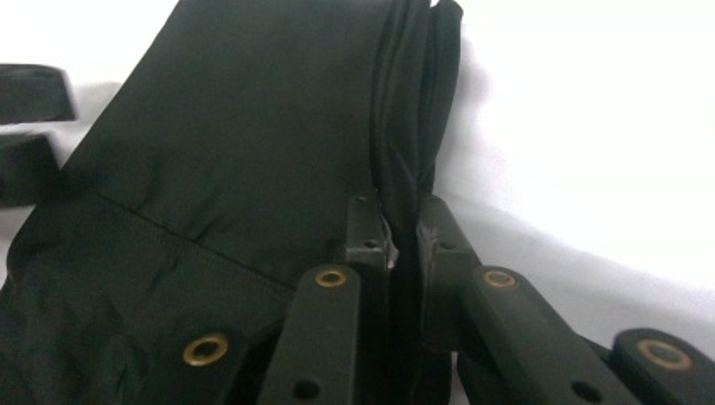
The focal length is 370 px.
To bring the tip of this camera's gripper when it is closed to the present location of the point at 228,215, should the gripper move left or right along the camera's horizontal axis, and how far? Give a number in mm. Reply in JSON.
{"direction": "left", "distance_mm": 62}

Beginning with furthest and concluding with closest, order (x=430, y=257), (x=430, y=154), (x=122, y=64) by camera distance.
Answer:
(x=122, y=64) > (x=430, y=154) > (x=430, y=257)

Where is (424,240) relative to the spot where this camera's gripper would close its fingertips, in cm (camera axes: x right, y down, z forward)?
(0.6, 0.2, -2.9)

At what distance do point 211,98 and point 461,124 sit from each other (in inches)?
4.46

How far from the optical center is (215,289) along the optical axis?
142 mm

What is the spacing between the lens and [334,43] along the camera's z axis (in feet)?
0.48

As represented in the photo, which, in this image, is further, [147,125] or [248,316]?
[147,125]

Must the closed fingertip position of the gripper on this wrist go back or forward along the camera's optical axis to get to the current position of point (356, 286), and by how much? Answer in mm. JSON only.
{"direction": "back", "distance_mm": 43}

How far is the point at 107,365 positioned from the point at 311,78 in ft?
0.45

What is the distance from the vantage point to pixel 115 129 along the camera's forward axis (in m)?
0.18

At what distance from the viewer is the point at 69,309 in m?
0.16

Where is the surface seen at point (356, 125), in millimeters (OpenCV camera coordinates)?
(0, -27, 131)

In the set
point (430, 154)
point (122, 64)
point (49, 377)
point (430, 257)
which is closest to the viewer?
point (430, 257)

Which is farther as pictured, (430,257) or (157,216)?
(157,216)

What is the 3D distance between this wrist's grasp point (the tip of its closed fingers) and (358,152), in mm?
31

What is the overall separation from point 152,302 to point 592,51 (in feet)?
0.62

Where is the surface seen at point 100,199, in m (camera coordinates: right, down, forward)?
(-0.123, -0.001, 0.175)

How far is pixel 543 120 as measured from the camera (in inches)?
4.88

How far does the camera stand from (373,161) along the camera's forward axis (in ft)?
0.40

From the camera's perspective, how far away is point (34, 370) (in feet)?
0.50

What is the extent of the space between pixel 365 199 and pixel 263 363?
55 mm

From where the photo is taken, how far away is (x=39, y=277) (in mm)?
169

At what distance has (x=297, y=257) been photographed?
138 millimetres

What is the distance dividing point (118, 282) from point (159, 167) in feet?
0.17

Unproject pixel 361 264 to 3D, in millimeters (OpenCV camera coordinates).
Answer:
(1, 13, 78)

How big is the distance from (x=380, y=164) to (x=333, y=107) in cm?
4.2
